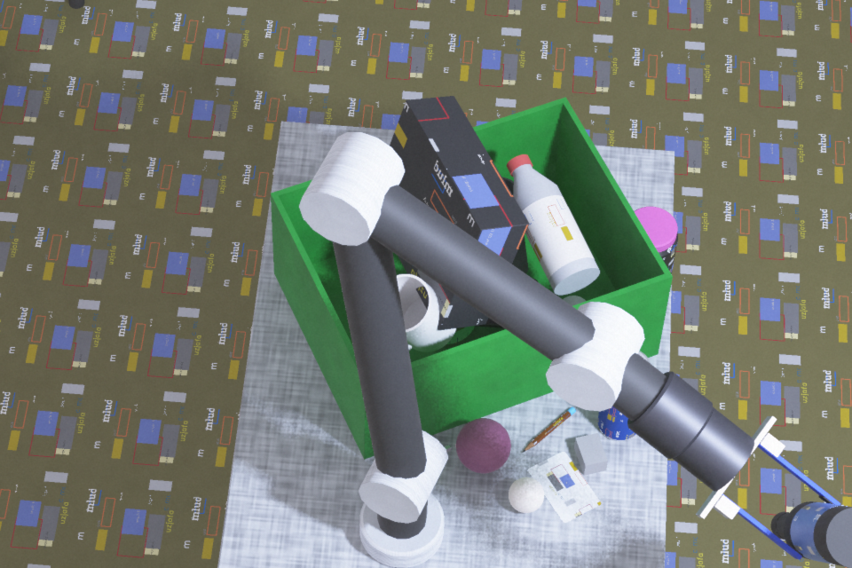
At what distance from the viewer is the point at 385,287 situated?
2485 millimetres

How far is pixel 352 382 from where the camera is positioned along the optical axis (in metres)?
2.885

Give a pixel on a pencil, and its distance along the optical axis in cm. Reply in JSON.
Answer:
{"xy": [550, 428], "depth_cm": 298.7}

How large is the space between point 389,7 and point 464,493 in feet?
5.145

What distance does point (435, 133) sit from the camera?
2881 millimetres

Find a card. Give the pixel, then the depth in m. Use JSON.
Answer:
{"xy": [564, 487], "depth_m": 2.948}

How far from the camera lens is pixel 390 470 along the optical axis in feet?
8.993

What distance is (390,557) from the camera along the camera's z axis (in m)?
2.860

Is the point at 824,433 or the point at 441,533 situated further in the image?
the point at 824,433

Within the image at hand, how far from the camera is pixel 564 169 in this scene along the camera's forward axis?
315.3 cm

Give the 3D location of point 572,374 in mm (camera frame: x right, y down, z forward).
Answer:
(148, 92, 2462)

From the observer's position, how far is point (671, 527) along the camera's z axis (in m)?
3.727

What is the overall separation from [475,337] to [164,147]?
1208mm

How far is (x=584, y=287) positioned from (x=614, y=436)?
0.751 ft

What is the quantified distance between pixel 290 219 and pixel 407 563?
0.463m

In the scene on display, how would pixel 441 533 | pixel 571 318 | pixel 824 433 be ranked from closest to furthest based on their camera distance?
pixel 571 318, pixel 441 533, pixel 824 433

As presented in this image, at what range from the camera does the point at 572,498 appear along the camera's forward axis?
9.644 feet

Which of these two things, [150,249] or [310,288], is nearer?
[310,288]

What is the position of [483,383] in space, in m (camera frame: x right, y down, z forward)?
(0.069, 0.120, 2.938)
